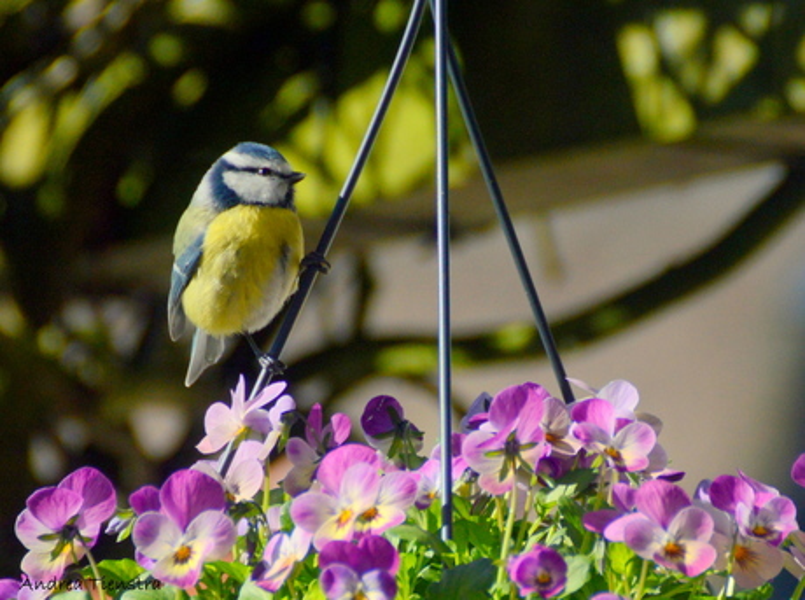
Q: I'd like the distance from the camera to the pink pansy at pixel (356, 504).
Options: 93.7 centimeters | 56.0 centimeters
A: 56.0 centimeters
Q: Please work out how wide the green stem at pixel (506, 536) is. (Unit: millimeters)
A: 3 millimeters
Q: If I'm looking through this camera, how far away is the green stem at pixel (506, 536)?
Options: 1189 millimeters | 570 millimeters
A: 570 millimeters
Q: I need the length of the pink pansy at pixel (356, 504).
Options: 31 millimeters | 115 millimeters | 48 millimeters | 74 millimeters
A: 48 millimeters
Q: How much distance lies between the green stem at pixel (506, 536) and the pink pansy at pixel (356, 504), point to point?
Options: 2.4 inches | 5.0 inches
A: 2.4 inches
